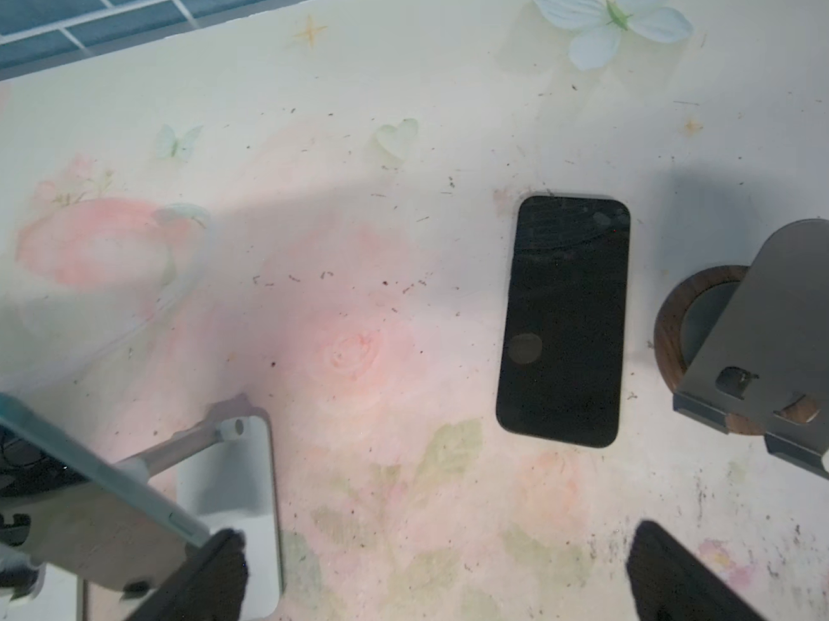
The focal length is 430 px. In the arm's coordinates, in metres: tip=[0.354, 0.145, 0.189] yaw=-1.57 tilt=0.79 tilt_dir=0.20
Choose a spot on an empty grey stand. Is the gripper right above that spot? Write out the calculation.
Empty grey stand: pixel (827, 333)
Spot straight below the gripper: (483, 482)
Gap right in the image: about 0.158 m
Gap up in the image: about 0.064 m
Image right, in the arm's axes = (cos(yaw), sin(yaw)) = (cos(-1.57), sin(-1.57)) = (0.001, -1.000)
Image up, in the arm's axes = (-sin(yaw), cos(yaw)) = (1.000, 0.001)
Move = gap right * image right + gap up * image up = 0.158 * (0.001, -1.000) + 0.064 * (1.000, 0.001) = (0.064, -0.158) m
Target = tip + move = (0.354, 0.145) + (0.064, -0.158) = (0.418, -0.013) m
Distance to move = sqrt(0.064^2 + (-0.158)^2) = 0.170 m
Lined up (within 0.02 m)? 0.170 >= 0.02, so no
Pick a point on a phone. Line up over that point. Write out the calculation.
Phone: pixel (562, 320)
Spot straight below the gripper: (483, 482)
Gap right in the image: about 0.054 m
Gap up in the image: about 0.090 m
Image right, in the arm's axes = (cos(yaw), sin(yaw)) = (cos(-1.57), sin(-1.57)) = (0.001, -1.000)
Image up, in the arm's axes = (-sin(yaw), cos(yaw)) = (1.000, 0.001)
Move = gap right * image right + gap up * image up = 0.054 * (0.001, -1.000) + 0.090 * (1.000, 0.001) = (0.090, -0.054) m
Target = tip + move = (0.354, 0.145) + (0.090, -0.054) = (0.444, 0.091) m
Distance to move = sqrt(0.090^2 + (-0.054)^2) = 0.105 m
Lined up already (within 0.02 m)? 0.105 >= 0.02, so no
